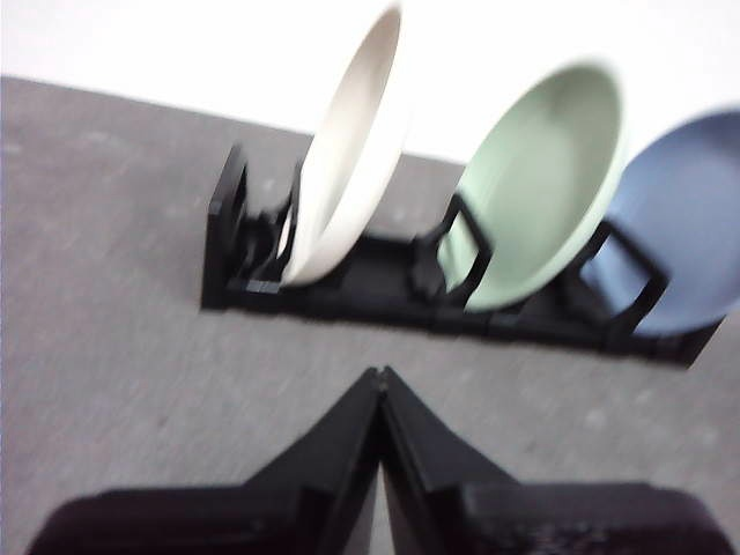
> Checking: how far is the spot at [17, 200] from my camera right now? Use a full sentence.
The spot at [17, 200] lies at roughly 43.0 cm from the camera.
> How far away from the viewer does the spot at [323, 423] sit? Tell me briefly.
The camera depth at the spot at [323, 423] is 9.9 cm.
> Taking depth into account, what's the distance between the spot at [84, 20] and the spot at [481, 408]? Use a full sentence.
The vector from the spot at [84, 20] to the spot at [481, 408] has a length of 65.7 cm.
> Which of the spot at [84, 20] and the spot at [671, 339] is the camera farther from? Use a full sentence.
Depth comparison of the spot at [84, 20] and the spot at [671, 339]: the farther is the spot at [84, 20].
> What's the depth of the spot at [481, 408] in this frame? Use a full sentence.
The z-distance from the camera to the spot at [481, 408] is 35.2 cm.
> How long would a straight line from the spot at [671, 339] to the spot at [8, 272] be? Use a full sentence.
The Euclidean distance from the spot at [671, 339] to the spot at [8, 272] measures 50.7 cm.
> How far back from the lens is the spot at [8, 272]? Use a full sentence.
Measured from the camera, the spot at [8, 272] is 35.5 cm away.
